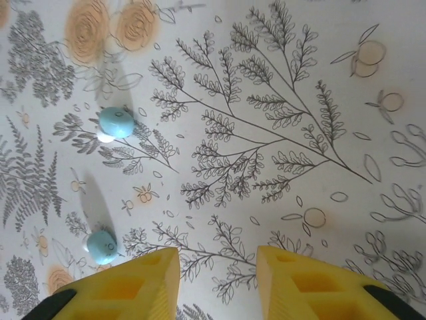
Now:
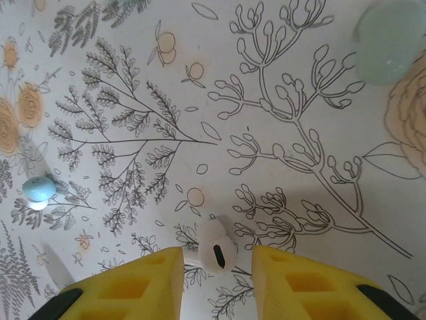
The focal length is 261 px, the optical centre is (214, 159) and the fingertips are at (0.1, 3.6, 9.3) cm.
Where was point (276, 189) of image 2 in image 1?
[416, 252]
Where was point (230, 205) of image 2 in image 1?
[352, 243]
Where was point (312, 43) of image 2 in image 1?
out of view
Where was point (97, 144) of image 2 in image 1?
[214, 111]
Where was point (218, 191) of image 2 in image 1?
[346, 224]
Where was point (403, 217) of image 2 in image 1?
out of view
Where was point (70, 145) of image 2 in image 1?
[175, 94]
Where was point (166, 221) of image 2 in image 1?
[264, 222]
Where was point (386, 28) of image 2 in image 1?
out of view
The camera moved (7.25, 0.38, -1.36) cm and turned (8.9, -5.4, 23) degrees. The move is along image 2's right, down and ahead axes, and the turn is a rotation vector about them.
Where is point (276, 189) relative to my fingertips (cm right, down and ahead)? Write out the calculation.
Match in image 1: (416, 252)
Lens distortion: small
With the camera's turn undone = (416, 252) rotated by (-8.9, 5.4, -23) degrees = (502, 203)
Disparity in x = 502 - 276 = 226 px
Pixels from centre = 502 - 214 = 288 px
Depth = (focal length * move right - pixels from centre * move ahead) / disparity = (261 * 7.25 - 288 * (-1.36)) / 226 = (1892.25 - (-391.68)) / 226 = 2283.93 / 226 = 10.1 cm
Right of the camera = (x - centre x) * depth / focal length = (276 - 214) * 10.1 / 261 = 2.4 cm
Down from the camera = (y - centre y) * depth / focal length = (189 - 159) * 10.1 / 261 = 1.2 cm
Offset = (right, down, depth) - fingertips = (2.4, 1.2, 10.1) - (0.1, 3.6, 9.3) = (2.3, -2.4, 0.8) cm
If I closed now, would that point be between the fingertips? no
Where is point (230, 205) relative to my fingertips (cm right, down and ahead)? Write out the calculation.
Match in image 1: (352, 243)
Lens distortion: small
With the camera's turn undone = (352, 243) rotated by (-8.9, 5.4, -23) degrees = (426, 222)
Disparity in x = 426 - 230 = 196 px
Pixels from centre = 426 - 214 = 212 px
Depth = (focal length * move right - pixels from centre * move ahead) / disparity = (261 * 7.25 - 212 * (-1.36)) / 196 = (1892.25 - (-288.32)) / 196 = 2180.57 / 196 = 11.1 cm
Right of the camera = (x - centre x) * depth / focal length = (230 - 214) * 11.1 / 261 = 0.7 cm
Down from the camera = (y - centre y) * depth / focal length = (205 - 159) * 11.1 / 261 = 2.0 cm
Offset = (right, down, depth) - fingertips = (0.7, 2.0, 11.1) - (0.1, 3.6, 9.3) = (0.6, -1.6, 1.8) cm
If I closed now, would that point be between the fingertips? no
